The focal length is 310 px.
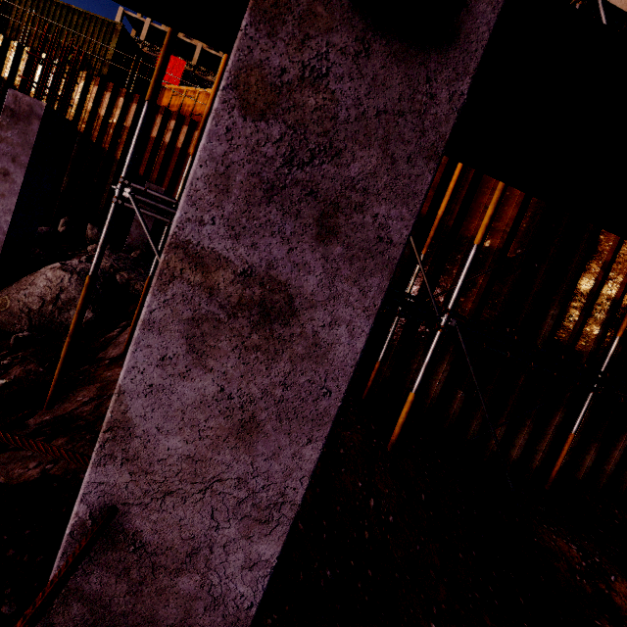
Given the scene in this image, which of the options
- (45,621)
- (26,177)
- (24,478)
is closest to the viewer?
(45,621)

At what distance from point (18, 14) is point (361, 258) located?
20852 mm

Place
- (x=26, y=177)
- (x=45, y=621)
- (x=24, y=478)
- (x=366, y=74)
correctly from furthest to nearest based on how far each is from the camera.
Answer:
1. (x=26, y=177)
2. (x=24, y=478)
3. (x=45, y=621)
4. (x=366, y=74)

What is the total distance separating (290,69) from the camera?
2.62ft

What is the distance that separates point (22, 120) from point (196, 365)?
278 inches

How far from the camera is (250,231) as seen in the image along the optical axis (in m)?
0.84

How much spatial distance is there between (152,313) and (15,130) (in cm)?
695

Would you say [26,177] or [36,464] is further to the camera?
[26,177]

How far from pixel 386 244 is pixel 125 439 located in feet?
2.96

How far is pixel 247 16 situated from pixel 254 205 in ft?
1.49

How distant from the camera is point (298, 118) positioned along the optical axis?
0.81 m

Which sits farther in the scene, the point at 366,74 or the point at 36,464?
the point at 36,464

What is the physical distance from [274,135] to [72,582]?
4.52ft

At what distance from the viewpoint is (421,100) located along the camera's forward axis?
32.8 inches

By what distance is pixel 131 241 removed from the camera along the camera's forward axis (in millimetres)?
10227

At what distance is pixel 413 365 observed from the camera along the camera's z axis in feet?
18.5

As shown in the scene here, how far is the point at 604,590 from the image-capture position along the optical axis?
3.92 metres

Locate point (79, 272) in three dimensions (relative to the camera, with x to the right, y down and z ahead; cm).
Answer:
(-430, -75, 577)

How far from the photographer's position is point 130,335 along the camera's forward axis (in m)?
5.01

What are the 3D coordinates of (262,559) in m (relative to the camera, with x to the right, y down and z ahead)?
(-0.15, 0.74, 0.94)

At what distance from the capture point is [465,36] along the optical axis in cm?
82

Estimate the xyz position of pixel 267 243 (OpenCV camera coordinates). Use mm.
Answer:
(-122, -188, 842)

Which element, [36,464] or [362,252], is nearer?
[362,252]
